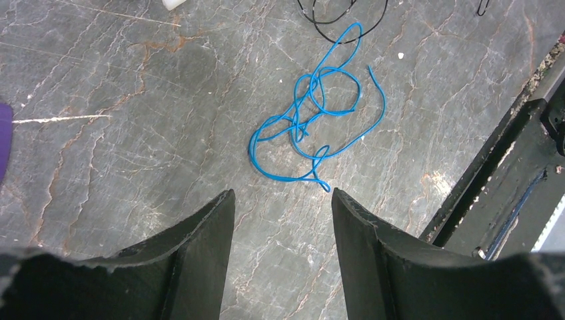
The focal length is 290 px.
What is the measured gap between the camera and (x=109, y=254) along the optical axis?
0.21m

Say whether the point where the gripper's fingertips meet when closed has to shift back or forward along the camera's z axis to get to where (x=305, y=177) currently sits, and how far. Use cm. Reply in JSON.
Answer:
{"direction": "forward", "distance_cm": 9.9}

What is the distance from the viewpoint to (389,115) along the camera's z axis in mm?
294

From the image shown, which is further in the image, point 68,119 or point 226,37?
point 226,37

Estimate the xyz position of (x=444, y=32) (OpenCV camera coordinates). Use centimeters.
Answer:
(17.6, -14.3, 31.8)

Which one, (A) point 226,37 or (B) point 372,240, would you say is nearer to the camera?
(B) point 372,240

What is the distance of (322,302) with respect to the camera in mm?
270

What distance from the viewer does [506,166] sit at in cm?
34.8

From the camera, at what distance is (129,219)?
218 millimetres

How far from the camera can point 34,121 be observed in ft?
0.65

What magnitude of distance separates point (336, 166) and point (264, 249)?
0.10m

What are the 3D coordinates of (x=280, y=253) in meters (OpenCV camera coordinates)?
(-0.005, 0.083, 0.257)

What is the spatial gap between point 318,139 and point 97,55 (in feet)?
0.62

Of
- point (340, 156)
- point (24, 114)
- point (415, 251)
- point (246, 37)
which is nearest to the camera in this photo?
point (415, 251)

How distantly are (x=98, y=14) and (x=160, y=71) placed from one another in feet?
0.19

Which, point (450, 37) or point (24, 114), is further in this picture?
point (450, 37)

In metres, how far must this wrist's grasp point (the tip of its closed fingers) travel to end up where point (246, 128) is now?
0.11

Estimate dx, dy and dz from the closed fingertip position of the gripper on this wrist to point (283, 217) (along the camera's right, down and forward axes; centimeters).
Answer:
(-0.1, 3.1, 10.8)

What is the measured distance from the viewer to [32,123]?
7.81 inches

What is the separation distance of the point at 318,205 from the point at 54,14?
25.2cm

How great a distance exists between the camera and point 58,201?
203 millimetres

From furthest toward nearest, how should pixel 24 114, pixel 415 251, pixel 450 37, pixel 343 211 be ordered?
pixel 450 37 > pixel 24 114 > pixel 343 211 > pixel 415 251

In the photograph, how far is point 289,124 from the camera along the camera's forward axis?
259 mm

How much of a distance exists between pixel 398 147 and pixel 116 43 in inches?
10.61

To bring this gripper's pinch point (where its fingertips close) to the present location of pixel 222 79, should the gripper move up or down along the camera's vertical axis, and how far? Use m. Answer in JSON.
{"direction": "up", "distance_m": 0.087}

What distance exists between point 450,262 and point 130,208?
0.22 meters

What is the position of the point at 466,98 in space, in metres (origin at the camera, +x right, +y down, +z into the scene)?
(0.206, -0.071, 0.328)
